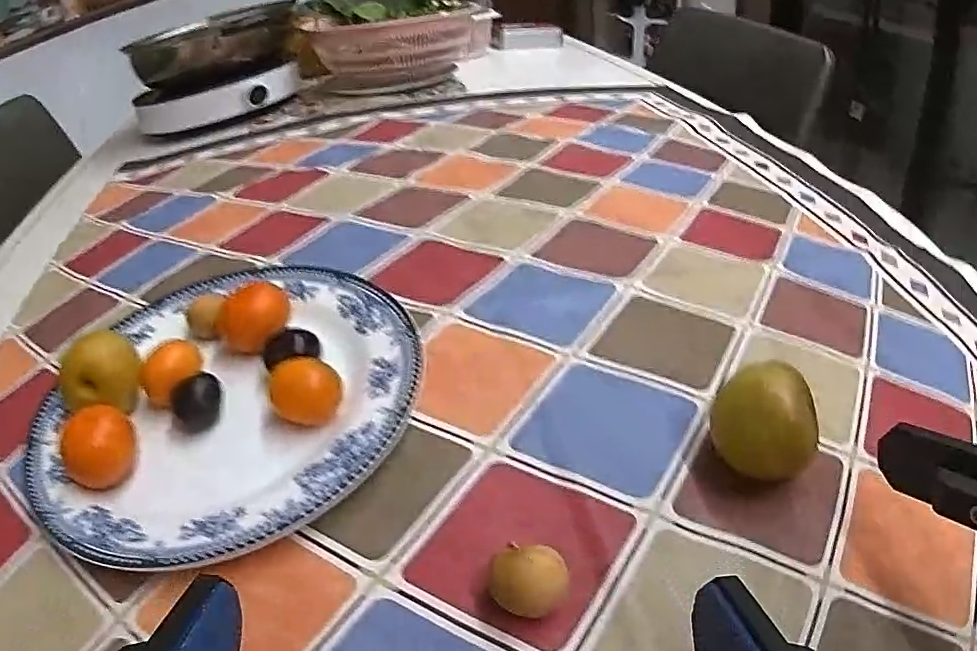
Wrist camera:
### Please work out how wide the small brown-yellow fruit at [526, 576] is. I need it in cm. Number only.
2.6

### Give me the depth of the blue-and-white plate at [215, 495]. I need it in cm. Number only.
25.1

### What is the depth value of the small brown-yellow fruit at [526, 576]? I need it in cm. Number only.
19.4

